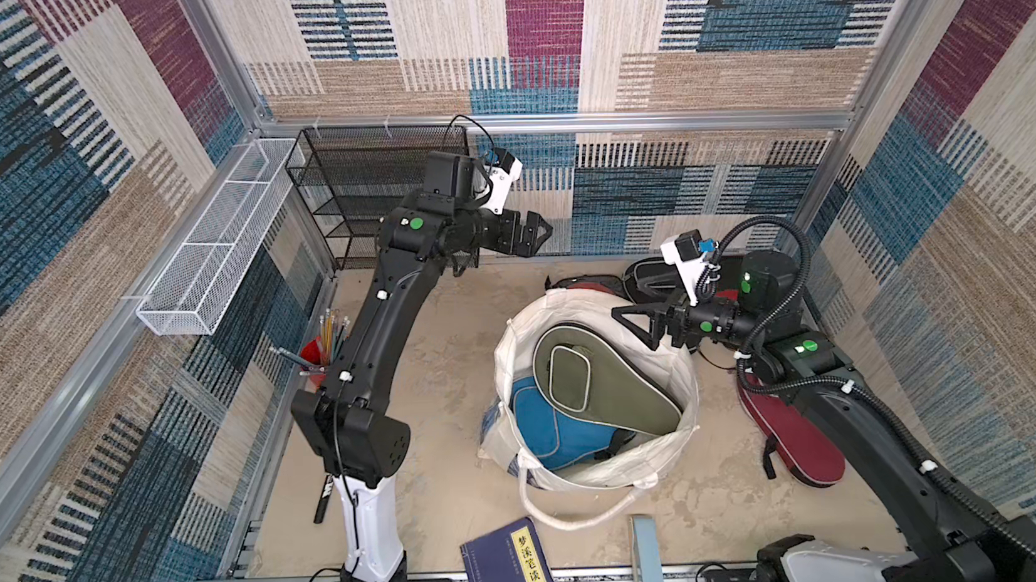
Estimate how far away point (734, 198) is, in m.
1.144
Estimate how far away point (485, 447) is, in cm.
84.9
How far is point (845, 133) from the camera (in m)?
0.975
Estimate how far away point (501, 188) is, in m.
0.697
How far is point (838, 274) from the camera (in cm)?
105.4
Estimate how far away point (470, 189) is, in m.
0.629
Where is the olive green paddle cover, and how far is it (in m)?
(583, 377), 0.832 m
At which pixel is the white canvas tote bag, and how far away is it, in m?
(630, 334), 0.655 m
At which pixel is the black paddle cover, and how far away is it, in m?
(650, 280), 0.722 m
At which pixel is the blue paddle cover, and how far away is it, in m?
(559, 440), 0.879 m
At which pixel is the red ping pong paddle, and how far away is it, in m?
(581, 285), 1.152 m
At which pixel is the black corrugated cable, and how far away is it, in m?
(852, 390), 0.498 m
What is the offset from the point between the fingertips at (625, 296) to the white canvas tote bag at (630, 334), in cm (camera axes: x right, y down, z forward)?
-0.1, 5.4, -4.9
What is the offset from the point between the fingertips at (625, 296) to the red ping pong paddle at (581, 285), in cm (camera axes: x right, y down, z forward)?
-2.6, -3.4, 44.8
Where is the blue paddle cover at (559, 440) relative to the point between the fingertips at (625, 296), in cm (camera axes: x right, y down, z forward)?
-9.0, 26.3, 17.6
